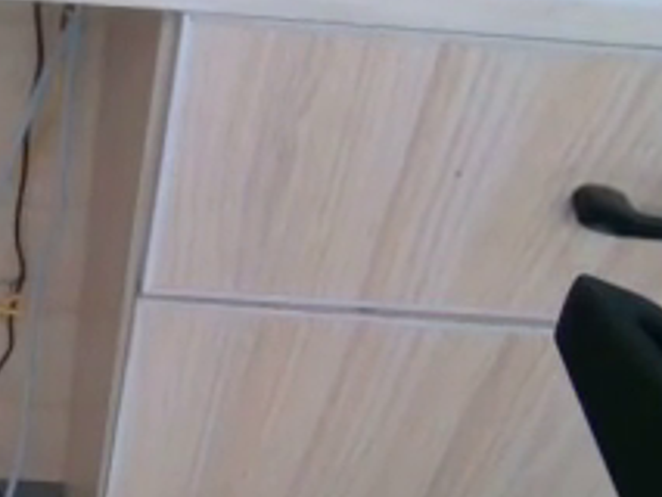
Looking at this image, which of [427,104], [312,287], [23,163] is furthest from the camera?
[23,163]

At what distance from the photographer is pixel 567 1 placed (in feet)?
1.20

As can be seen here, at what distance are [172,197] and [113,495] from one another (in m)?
0.21

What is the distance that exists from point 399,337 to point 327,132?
0.397 ft

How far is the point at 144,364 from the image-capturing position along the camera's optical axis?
45.4cm

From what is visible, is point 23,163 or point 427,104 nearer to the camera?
point 427,104

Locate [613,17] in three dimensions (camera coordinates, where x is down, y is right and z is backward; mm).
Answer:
(-74, 89, -372)

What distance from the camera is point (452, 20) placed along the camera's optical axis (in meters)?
0.36

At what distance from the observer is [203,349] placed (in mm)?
454

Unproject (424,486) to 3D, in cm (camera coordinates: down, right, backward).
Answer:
(12.7, 4.7, -55.4)

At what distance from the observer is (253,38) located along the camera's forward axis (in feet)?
1.15

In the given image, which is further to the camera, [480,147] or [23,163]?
[23,163]

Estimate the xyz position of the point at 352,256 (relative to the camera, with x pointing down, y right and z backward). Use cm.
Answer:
(0.4, 0.7, -42.8)

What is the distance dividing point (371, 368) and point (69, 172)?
53.5 cm

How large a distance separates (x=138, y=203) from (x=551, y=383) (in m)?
0.22

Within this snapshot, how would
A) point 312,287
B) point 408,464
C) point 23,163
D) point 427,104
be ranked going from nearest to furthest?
point 427,104
point 312,287
point 408,464
point 23,163

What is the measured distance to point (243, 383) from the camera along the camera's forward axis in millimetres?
474

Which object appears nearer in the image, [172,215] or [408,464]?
[172,215]

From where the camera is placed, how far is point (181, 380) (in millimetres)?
467

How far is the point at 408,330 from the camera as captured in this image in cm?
46.7

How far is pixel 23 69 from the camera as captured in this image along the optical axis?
86.4 cm

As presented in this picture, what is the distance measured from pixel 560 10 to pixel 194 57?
12.0 cm

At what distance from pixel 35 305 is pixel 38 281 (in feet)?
0.12
